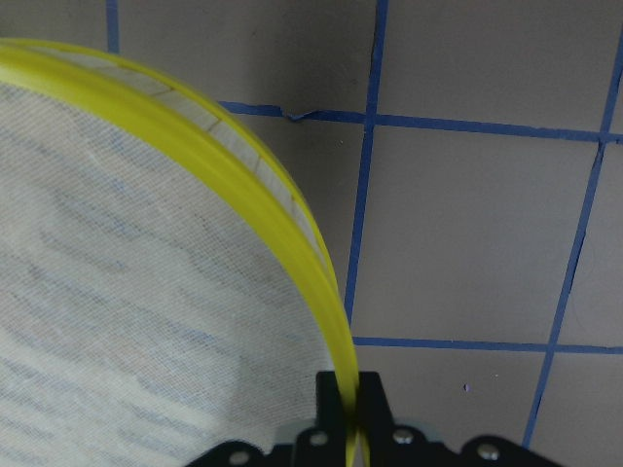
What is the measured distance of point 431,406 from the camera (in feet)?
1.75

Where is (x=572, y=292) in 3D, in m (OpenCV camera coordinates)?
(0.288, 0.065, 0.501)

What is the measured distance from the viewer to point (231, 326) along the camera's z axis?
0.18 m

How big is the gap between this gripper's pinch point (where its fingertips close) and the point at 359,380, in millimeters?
16

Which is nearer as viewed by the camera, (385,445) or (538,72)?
(385,445)

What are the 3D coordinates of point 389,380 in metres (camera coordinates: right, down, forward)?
(0.087, 0.169, 0.520)

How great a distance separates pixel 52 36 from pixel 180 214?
348 mm

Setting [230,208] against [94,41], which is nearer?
[230,208]

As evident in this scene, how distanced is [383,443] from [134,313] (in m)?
0.11

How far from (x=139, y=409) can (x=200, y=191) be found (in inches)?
4.03

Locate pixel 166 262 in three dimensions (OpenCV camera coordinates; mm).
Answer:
(-54, 11, 168)

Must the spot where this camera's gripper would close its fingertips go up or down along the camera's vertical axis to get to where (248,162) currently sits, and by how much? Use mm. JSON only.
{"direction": "up", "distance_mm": 79}

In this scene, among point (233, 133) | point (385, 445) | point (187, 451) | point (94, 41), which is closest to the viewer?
point (385, 445)

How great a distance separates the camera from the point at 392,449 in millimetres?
108

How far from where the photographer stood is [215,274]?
16.9 cm

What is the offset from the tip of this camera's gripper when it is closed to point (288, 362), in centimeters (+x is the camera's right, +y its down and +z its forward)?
(-2.2, -0.7, 1.8)

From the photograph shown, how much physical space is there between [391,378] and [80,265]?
0.42m

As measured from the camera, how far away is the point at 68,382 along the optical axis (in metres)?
0.19

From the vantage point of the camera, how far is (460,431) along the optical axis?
0.55 metres

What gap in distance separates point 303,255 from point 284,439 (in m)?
0.05

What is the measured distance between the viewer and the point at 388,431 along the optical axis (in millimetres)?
116

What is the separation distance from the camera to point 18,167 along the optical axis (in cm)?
15.4

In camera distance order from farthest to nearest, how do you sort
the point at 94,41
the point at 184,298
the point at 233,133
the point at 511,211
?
the point at 511,211 → the point at 94,41 → the point at 184,298 → the point at 233,133

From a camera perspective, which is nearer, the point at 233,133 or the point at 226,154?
the point at 226,154

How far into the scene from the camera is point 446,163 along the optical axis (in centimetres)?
45.3

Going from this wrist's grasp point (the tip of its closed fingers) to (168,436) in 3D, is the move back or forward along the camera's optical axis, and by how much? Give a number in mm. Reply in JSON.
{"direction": "forward", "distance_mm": 34}

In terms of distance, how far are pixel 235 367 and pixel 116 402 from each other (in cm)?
5.4
